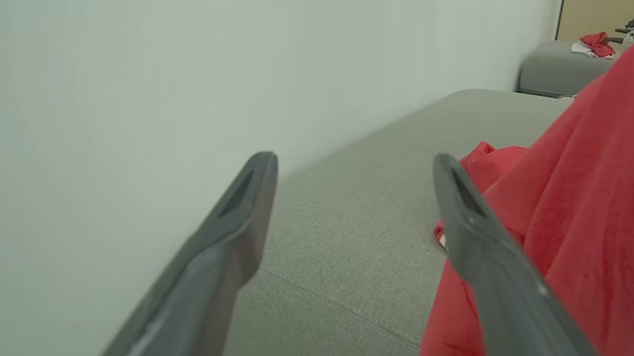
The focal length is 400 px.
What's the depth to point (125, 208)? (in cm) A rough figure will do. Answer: 51 cm from the camera.
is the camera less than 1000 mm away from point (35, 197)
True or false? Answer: True
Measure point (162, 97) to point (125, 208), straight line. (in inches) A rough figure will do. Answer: ~6 in
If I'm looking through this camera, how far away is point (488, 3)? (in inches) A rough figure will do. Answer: Depth: 47 in.
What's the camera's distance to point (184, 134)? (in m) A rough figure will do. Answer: Approximately 0.54 m.
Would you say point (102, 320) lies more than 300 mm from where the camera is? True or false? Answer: True
